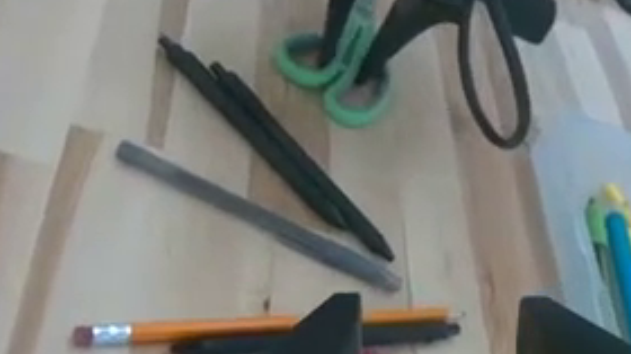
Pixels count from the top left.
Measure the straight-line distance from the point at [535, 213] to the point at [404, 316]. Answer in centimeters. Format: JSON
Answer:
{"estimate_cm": 14.7}
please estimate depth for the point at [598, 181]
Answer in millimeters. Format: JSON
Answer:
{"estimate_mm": 490}
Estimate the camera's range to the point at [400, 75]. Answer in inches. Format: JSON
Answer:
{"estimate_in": 18.9}
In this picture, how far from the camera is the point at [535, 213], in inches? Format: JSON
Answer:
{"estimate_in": 17.8}
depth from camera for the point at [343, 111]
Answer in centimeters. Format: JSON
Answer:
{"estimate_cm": 42.9}
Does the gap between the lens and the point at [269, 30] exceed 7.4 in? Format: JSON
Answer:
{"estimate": true}
